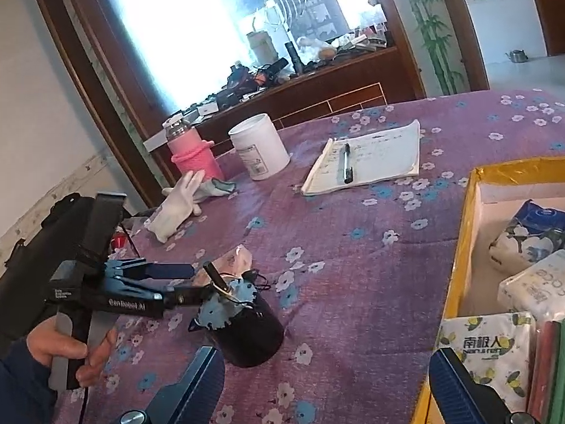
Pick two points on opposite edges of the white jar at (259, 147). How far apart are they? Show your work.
Actual size ≈ 8.4 cm
Endpoints: (239, 158), (280, 137)
Apparent size = sqrt((280 - 239)^2 + (158 - 137)^2) = 46 px
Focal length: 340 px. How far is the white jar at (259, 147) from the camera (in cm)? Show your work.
Depth = focal length * actual size / apparent size = 340 * 8.4 / 46 = 62.1 cm
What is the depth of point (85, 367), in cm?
26.7
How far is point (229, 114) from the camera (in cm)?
123.4
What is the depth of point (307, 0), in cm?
104.1
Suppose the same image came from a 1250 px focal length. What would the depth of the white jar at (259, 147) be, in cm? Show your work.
Depth = focal length * actual size / apparent size = 1250 * 8.4 / 46 = 228.3 cm
